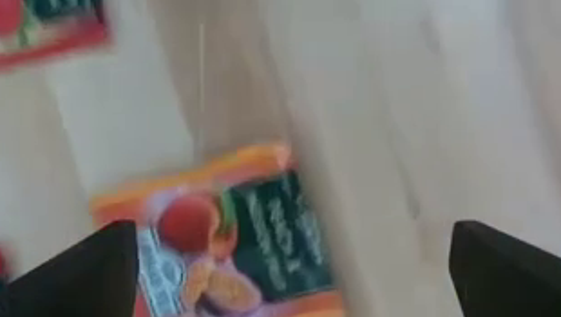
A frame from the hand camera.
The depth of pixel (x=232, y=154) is 7.9 inches.
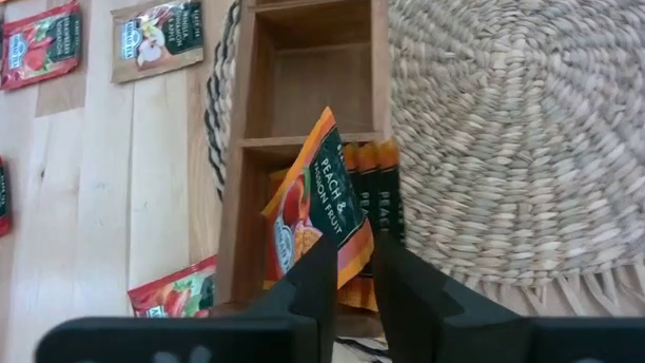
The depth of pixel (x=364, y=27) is 7.7 inches.
